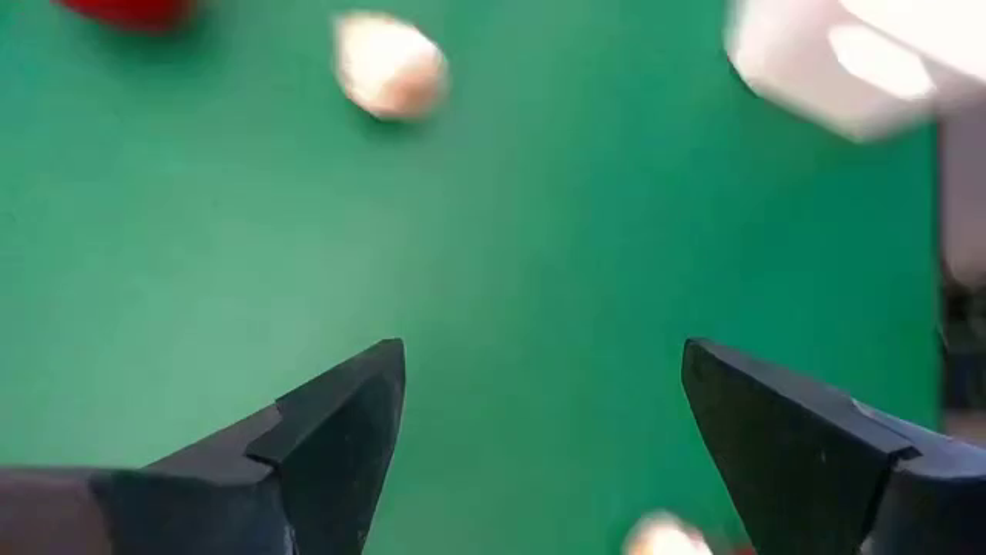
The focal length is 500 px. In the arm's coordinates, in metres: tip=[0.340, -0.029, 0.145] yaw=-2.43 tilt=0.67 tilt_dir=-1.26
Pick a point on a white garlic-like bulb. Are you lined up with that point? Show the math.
White garlic-like bulb: at (392, 68)
Spot straight below the gripper: (427, 396)
Offset right in the image ≈ -0.030 m
Offset up in the image ≈ 0.149 m
Image right, in the arm's axes = (cos(yaw), sin(yaw)) = (cos(-2.43), sin(-2.43)) = (-0.757, -0.653)
Image up, in the arm's axes = (-sin(yaw), cos(yaw)) = (0.653, -0.757)
Move = offset right × image right + offset up × image up = -0.030 × (-0.757, -0.653) + 0.149 × (0.653, -0.757) = (0.120, -0.093) m
New position = tip + move = (0.340, -0.029) + (0.120, -0.093) = (0.460, -0.122) m
Distance to move = √(0.120² + (-0.093)²) = 0.152 m
Lined up (within 0.02 m)? 0.152 ≥ 0.02, so no
